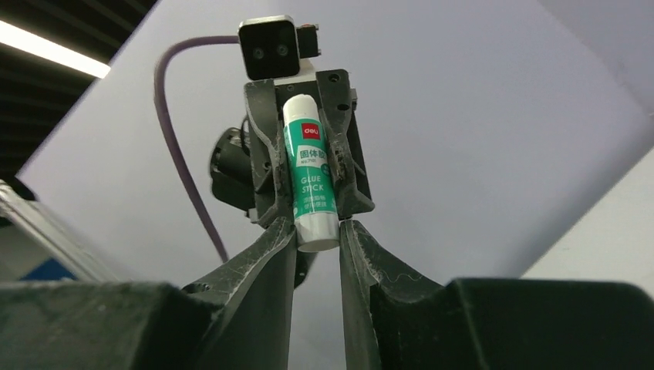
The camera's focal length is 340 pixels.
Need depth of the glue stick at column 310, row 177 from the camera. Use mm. It's roughly 145 millimetres from the lens.
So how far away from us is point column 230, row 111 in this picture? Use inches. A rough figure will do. It's 27 inches away.
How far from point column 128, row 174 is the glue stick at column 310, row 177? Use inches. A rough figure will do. Roughly 27 inches in a straight line.
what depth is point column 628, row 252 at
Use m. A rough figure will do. Looks like 0.53 metres.
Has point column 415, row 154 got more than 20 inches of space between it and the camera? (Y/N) Y
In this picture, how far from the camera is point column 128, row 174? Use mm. 703 millimetres.
